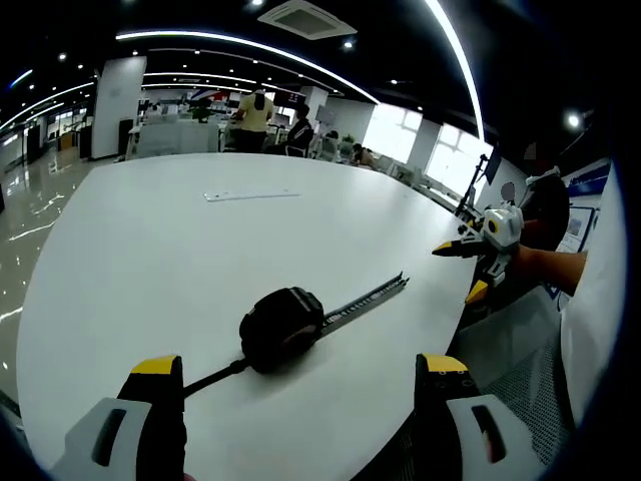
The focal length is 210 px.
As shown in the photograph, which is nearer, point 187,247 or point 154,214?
point 187,247

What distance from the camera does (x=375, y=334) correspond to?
0.924ft

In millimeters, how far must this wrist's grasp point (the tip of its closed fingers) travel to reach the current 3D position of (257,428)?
122

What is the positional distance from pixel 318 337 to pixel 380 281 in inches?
7.69

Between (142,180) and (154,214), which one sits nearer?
(154,214)

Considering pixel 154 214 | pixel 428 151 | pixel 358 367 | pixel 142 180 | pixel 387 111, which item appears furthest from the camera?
pixel 387 111

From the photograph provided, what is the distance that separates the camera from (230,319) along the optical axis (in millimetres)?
242

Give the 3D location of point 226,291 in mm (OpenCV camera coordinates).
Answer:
(-114, 50, 275)

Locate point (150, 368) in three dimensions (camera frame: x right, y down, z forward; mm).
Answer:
(-70, 50, 64)

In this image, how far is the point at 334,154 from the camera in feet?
12.231

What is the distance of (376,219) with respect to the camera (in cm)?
66.0

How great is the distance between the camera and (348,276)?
0.377 m

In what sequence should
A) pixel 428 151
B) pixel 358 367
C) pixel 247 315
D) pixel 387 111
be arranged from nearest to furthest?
pixel 247 315
pixel 358 367
pixel 428 151
pixel 387 111

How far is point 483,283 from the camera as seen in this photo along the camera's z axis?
26.6 centimetres

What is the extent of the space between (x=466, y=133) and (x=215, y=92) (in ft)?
23.596

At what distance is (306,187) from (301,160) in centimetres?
50.4

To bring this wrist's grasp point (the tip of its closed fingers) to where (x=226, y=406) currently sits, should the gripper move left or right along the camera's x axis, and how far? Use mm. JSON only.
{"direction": "left", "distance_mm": 84}

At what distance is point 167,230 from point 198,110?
429.7 cm

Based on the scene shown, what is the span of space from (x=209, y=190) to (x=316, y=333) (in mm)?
484

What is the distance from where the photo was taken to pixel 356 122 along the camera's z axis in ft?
19.004

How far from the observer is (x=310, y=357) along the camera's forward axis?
23.0 centimetres

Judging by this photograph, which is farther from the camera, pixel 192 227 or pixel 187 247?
pixel 192 227

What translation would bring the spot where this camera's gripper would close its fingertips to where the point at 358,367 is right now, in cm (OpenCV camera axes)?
(5.6, 8.0, 11.6)

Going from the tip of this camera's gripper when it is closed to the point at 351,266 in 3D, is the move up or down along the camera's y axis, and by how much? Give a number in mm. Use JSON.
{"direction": "up", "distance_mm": 37}

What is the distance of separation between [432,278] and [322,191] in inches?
18.49

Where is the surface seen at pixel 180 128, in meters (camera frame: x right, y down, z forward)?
(-0.665, -0.653, 0.808)

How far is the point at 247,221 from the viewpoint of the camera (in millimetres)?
434
